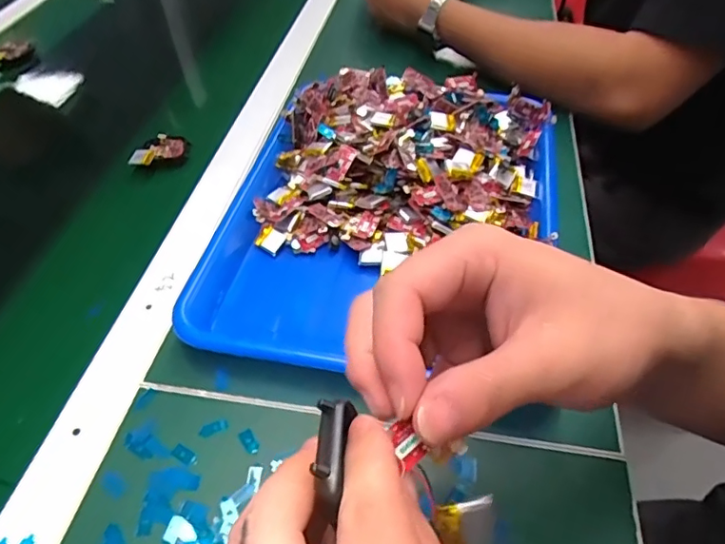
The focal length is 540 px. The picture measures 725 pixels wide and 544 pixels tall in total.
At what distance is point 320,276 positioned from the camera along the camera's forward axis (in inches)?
16.07

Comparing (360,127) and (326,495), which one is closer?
(326,495)

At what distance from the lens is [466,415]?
0.18 metres

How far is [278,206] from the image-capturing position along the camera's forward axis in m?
0.44

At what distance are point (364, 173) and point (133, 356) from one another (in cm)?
22.2

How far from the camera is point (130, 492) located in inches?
11.91

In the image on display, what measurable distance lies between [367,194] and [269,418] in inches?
7.91

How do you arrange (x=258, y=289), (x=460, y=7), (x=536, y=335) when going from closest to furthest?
(x=536, y=335) < (x=258, y=289) < (x=460, y=7)

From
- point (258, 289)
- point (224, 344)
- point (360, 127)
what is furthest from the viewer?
point (360, 127)

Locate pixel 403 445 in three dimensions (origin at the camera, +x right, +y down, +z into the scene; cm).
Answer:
(1.4, 5.8, 17.9)

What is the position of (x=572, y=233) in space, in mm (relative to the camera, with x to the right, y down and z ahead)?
(217, -40, 557)

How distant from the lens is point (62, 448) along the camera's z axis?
32.0 cm

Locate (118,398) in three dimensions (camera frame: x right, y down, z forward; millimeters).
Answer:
(-155, 80, 342)

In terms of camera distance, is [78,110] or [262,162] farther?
[78,110]

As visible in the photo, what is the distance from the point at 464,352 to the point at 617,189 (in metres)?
0.60

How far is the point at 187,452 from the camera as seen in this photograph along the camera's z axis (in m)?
0.32

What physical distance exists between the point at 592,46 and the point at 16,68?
2.194 feet

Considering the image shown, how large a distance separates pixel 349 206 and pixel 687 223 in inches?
22.55

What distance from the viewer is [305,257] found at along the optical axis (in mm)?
419

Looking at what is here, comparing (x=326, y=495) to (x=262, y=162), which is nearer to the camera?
(x=326, y=495)

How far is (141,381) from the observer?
0.35 m

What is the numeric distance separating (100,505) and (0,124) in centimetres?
118.8

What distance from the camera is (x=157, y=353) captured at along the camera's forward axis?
14.33 inches
